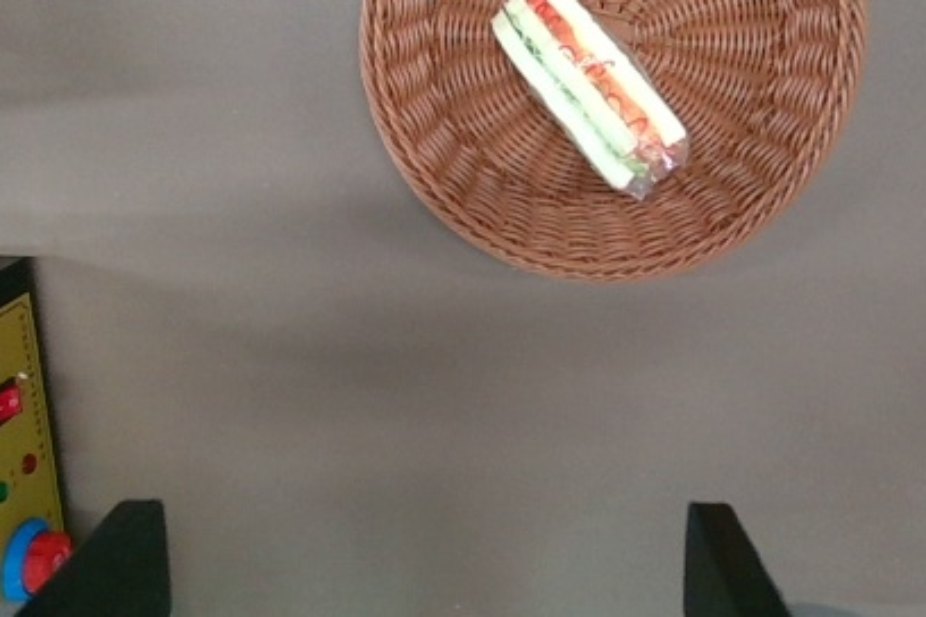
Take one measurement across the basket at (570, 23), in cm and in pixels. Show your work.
Actual size ≈ 29.0 cm
Opposite edges: (362, 23), (863, 23)
Apparent size = 863 - 362 = 501 px
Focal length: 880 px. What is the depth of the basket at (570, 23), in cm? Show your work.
Depth = focal length × actual size / apparent size = 880 × 29.0 / 501 = 50.9 cm
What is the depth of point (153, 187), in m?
0.60
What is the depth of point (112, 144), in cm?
59.7
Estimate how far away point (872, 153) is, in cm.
58.1
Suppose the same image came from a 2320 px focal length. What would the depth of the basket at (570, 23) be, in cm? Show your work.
Depth = focal length × actual size / apparent size = 2320 × 29.0 / 501 = 134.3 cm
